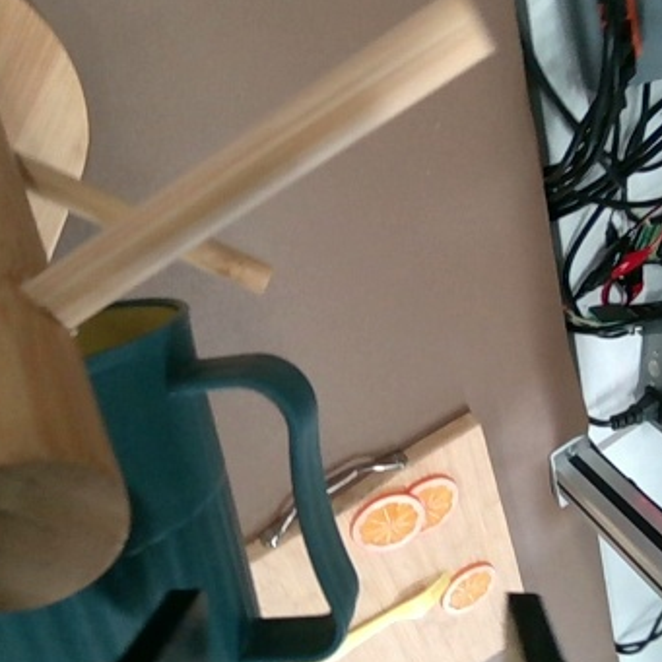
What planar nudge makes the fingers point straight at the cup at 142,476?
4.2 centimeters to the left, 4.1 centimeters up
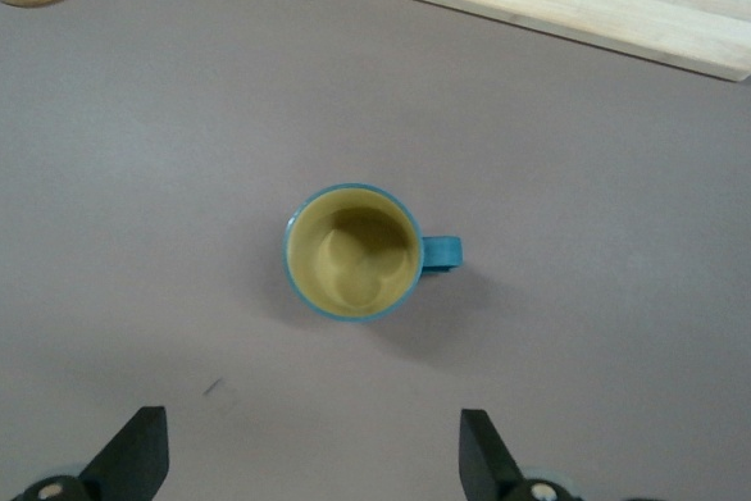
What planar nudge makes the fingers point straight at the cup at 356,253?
1.8 centimeters to the right, 4.6 centimeters up
